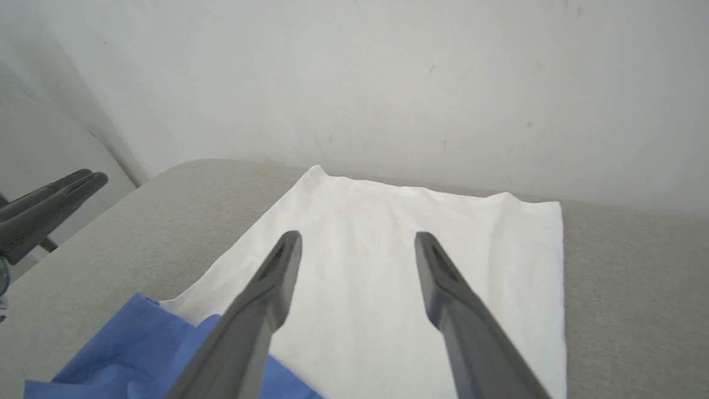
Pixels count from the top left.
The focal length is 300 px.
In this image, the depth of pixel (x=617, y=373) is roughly nineteen centimetres.
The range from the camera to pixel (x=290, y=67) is fifty-four centimetres.
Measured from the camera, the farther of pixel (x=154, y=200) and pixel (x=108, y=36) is pixel (x=108, y=36).
